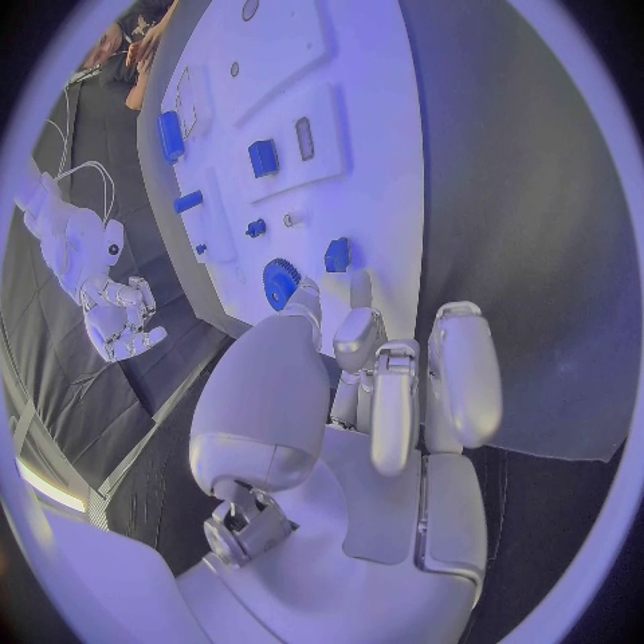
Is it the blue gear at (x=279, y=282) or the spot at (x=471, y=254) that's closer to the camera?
The spot at (x=471, y=254), it seems.
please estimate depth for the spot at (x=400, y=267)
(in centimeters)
Roughly 12.6 centimeters from the viewpoint.
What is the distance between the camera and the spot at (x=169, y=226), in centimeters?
Estimated at 37.5 centimeters.
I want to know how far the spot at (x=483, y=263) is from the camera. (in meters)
Approximately 0.092 meters.
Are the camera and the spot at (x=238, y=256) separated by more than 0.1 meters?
yep
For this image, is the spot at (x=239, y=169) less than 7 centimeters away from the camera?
nope
